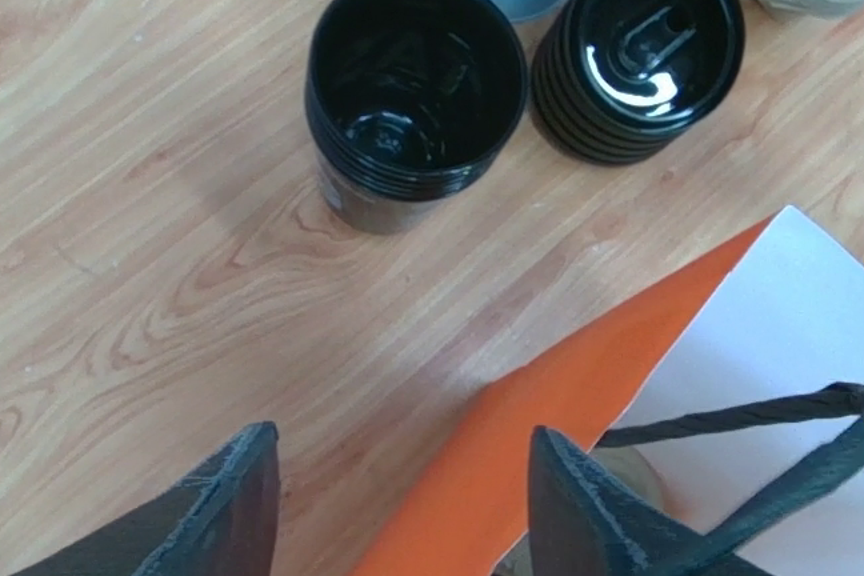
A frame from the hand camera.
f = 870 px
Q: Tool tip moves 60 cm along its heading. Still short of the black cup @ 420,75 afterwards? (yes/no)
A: No
